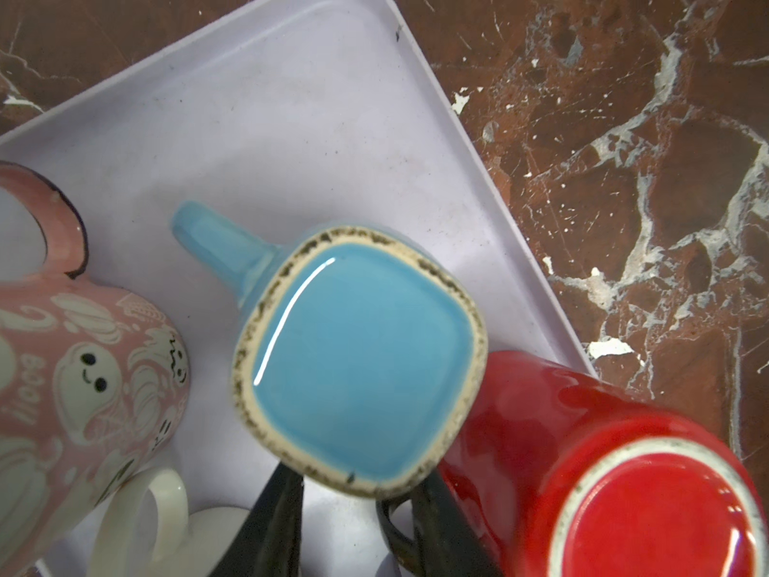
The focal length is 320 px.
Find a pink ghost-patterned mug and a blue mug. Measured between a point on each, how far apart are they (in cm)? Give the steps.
Pink ghost-patterned mug: at (47, 379), depth ≈ 8.5 cm
Blue mug: at (361, 351), depth ≈ 6.9 cm
Difference across the image ≈ 8.3 cm
Depth difference = 8.5 - 6.9 = 1.6 cm
Straight-line distance = sqrt(difference across the image^2 + depth difference^2) = sqrt(8.3^2 + 1.6^2) = 8.5 cm
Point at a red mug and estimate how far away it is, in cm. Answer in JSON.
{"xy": [592, 483], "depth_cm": 9.2}
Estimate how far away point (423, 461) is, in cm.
7.0
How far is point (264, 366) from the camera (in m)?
0.066
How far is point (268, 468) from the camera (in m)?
0.167
